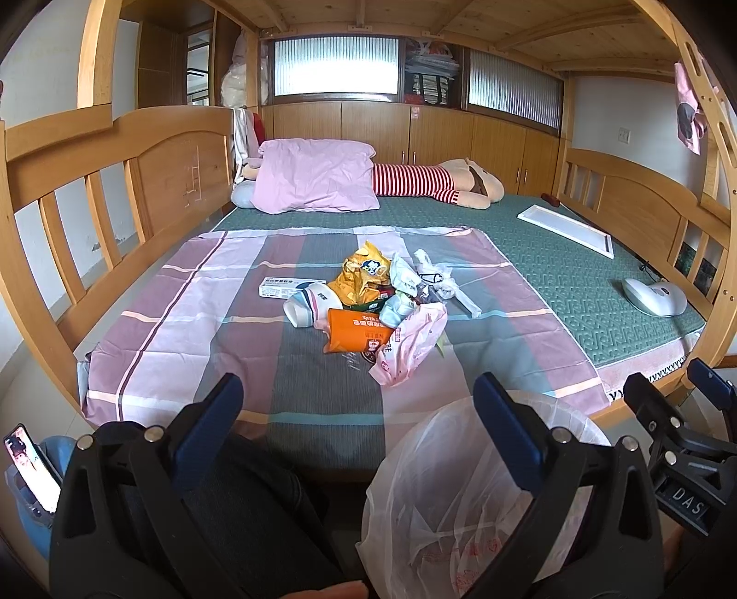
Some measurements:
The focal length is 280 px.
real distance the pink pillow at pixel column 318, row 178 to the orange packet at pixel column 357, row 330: 0.824 metres
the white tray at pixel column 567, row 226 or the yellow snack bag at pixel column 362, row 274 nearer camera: the yellow snack bag
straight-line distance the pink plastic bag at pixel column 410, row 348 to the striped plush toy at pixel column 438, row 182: 1.069 metres
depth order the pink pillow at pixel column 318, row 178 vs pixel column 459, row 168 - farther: pixel column 459, row 168
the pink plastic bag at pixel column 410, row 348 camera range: 0.389 metres
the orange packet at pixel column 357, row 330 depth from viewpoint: 0.428 metres
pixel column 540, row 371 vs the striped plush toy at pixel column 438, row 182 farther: the striped plush toy at pixel column 438, row 182
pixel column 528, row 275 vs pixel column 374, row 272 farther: pixel column 528, row 275
